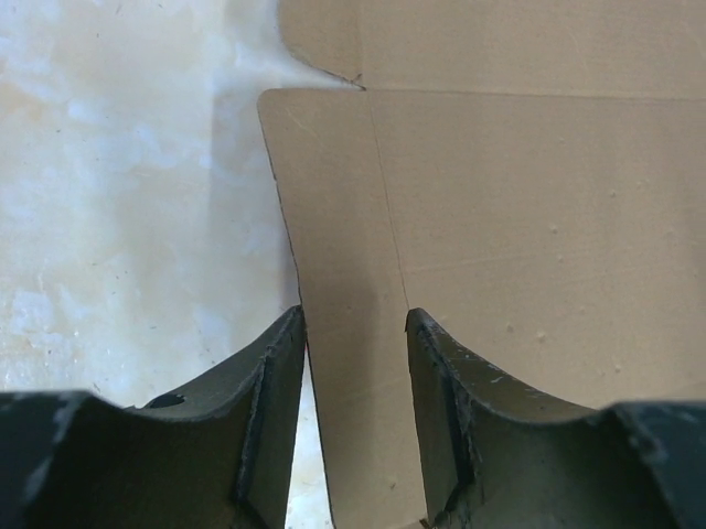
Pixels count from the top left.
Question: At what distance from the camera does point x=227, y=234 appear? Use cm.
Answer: 18.2 centimetres.

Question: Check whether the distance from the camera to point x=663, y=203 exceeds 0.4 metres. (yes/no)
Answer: No.

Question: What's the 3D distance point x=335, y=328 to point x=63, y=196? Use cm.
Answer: 12.0 centimetres.

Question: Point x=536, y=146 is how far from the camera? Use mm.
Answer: 224 millimetres.

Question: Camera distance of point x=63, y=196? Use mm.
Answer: 160 millimetres.

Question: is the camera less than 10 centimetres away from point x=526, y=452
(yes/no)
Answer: Yes.

